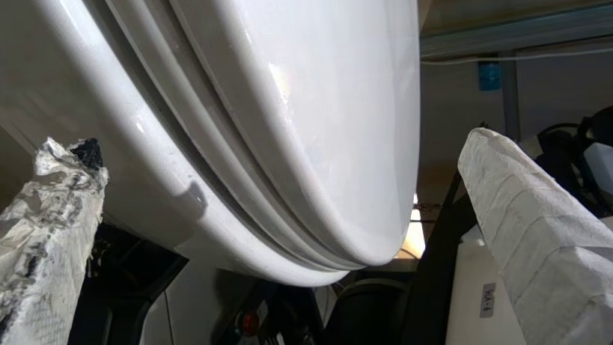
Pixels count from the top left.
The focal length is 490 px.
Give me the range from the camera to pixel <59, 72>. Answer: Somewhere near 0.137 m.
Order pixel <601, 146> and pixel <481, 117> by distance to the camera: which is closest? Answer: Pixel <601, 146> is the nearer one.
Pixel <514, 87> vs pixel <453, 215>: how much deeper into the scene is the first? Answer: By about 0.766 m.
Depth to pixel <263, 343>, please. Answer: Close to 0.599 m.
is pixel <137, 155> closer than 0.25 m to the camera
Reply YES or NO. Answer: YES.
